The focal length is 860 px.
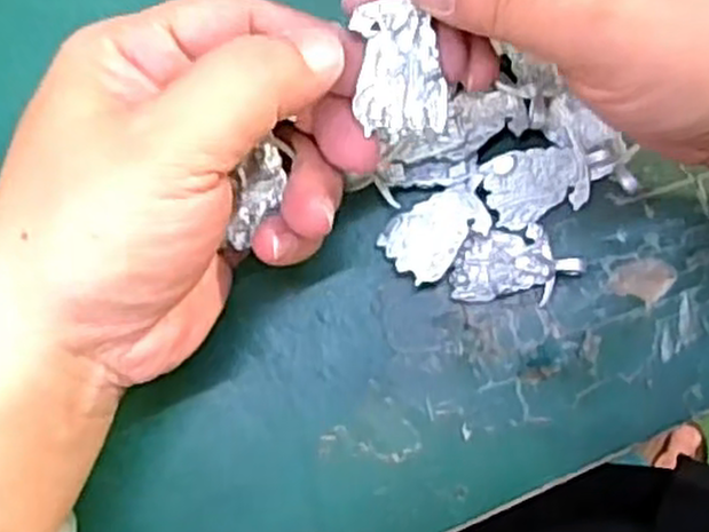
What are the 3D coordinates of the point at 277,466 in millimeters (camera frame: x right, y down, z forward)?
(-24, 64, 272)

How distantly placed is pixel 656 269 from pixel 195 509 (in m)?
0.166

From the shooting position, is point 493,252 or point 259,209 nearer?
point 259,209

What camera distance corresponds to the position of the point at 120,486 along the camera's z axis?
276mm

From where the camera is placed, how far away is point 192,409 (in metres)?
0.278

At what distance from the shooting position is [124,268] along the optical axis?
19.9 centimetres

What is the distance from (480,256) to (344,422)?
6.8cm

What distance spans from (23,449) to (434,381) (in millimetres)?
119

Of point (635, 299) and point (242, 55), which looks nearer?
point (242, 55)

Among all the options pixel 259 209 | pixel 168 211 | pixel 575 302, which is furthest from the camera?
pixel 575 302

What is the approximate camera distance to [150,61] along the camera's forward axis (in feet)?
0.730

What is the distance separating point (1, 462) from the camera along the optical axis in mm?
214

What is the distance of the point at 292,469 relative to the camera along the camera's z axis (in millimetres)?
271

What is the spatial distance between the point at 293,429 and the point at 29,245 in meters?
0.105

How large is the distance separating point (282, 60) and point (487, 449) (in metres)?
0.135

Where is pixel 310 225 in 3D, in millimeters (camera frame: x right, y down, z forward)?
(-11, -10, 232)

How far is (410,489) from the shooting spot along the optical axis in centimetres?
26.8

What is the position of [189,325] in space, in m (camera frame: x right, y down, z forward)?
(-0.043, 0.017, 0.235)

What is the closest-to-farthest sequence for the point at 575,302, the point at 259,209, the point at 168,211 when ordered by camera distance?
the point at 168,211 → the point at 259,209 → the point at 575,302

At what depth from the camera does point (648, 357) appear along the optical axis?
26.9 cm

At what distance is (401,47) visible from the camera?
226mm

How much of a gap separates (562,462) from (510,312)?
0.051 metres

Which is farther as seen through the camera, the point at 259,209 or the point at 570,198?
the point at 570,198
